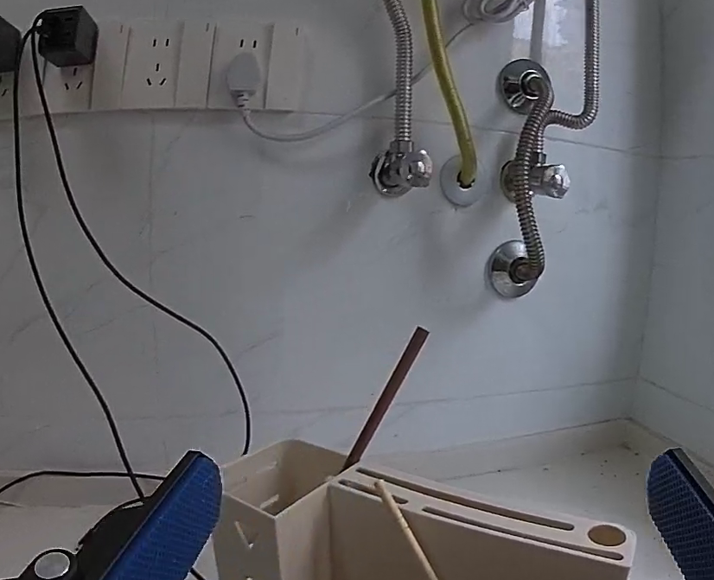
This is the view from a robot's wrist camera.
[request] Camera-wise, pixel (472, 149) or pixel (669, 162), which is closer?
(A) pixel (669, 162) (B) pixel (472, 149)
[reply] B
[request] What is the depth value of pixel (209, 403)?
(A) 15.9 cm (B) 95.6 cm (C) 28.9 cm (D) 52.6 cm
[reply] D
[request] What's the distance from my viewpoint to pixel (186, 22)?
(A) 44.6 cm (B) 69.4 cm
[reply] A
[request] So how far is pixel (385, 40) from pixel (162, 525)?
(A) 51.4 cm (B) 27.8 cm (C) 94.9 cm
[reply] A
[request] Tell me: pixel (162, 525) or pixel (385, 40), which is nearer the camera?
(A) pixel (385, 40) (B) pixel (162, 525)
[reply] B
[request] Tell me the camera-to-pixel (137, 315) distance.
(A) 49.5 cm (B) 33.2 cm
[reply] A
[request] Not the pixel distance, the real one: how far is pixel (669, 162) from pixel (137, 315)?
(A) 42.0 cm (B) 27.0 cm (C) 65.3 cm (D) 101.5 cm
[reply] C
